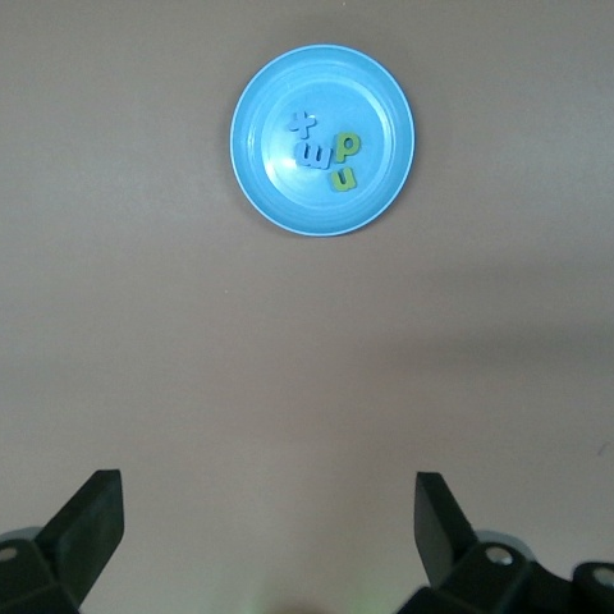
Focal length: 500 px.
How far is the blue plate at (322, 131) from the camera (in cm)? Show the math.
Physical size ~ 19.8 cm
Opposite edges: (322, 45), (322, 234)
Size in pixels = 234 - 45 = 189 px
Distance from the camera = focal length * physical size / size in pixels = 500 * 19.8 / 189 = 52.4 cm
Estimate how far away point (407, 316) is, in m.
0.587
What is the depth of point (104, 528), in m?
0.137
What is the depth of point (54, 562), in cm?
11.2
